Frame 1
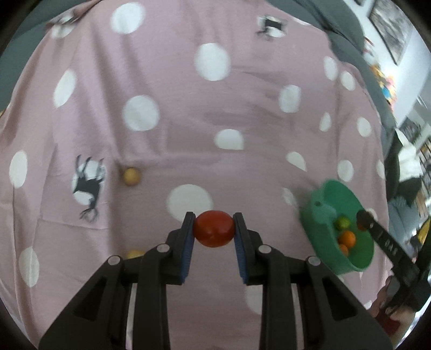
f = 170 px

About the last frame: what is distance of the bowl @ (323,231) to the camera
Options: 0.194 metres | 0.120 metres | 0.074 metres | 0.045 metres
0.194 metres
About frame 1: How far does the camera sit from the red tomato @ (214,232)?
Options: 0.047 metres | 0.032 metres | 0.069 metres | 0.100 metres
0.100 metres
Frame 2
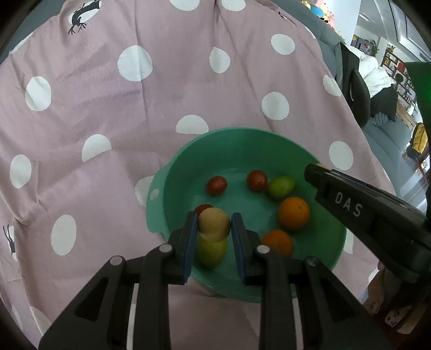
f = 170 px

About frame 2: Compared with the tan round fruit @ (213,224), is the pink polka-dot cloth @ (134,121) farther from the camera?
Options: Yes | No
Yes
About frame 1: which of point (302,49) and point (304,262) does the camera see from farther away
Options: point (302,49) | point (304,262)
point (302,49)
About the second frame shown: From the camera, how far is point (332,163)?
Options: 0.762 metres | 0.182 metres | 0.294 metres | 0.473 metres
0.294 metres
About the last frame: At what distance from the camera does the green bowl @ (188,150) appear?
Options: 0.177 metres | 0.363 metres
0.177 metres
